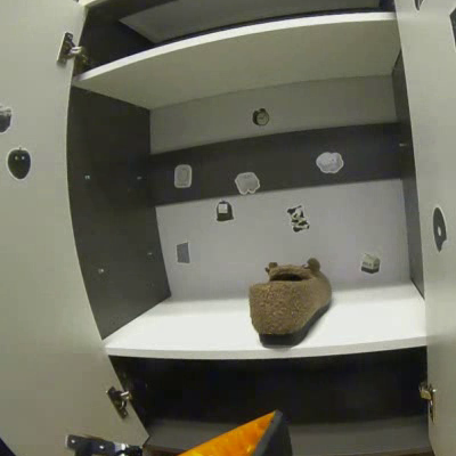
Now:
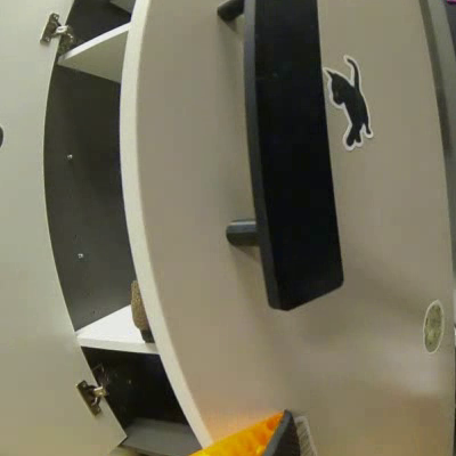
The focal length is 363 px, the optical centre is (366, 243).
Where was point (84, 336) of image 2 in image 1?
[111, 346]
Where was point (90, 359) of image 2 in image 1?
[116, 367]
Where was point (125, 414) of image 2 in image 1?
[147, 416]
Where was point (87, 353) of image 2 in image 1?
[113, 362]
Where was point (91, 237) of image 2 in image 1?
[109, 253]
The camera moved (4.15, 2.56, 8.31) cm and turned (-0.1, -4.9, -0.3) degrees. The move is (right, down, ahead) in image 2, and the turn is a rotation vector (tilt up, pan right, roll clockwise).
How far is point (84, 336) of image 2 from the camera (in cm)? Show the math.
In image 1: (111, 346)
Lens distortion: too large to triangulate
Depth by eye ≈ 36.0 cm
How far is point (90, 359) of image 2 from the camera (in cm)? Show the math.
In image 1: (116, 367)
Lens distortion: too large to triangulate
Depth by eye ≈ 37.3 cm
